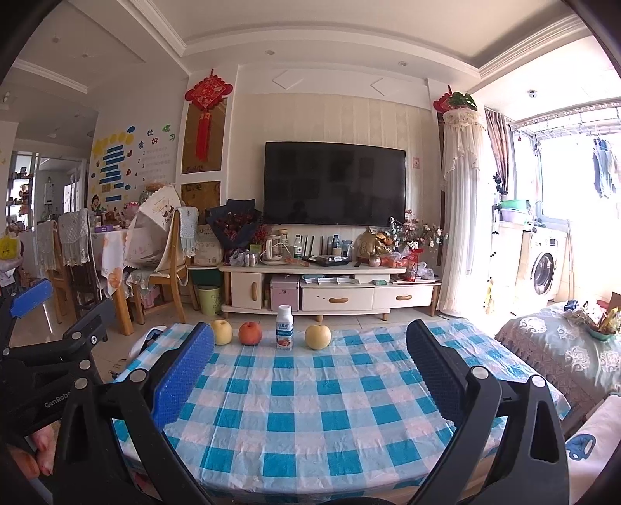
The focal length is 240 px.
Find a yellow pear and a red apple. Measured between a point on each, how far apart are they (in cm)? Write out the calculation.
Yellow pear: at (317, 337), depth: about 68.7 cm
Red apple: at (250, 333), depth: about 69.8 cm
Gap in the image plane: about 20.6 cm
Depth gap = 69.8 - 68.7 = 1.1 cm
Distance = sqrt(gap in the image plane^2 + depth gap^2) = sqrt(20.6^2 + 1.1^2) = 20.6 cm
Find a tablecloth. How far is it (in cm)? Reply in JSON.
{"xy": [311, 408], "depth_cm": 44.8}
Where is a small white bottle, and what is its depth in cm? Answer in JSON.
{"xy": [284, 327], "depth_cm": 68.1}
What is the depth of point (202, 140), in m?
1.852
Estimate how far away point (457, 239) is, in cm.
168.8
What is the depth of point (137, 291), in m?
1.516
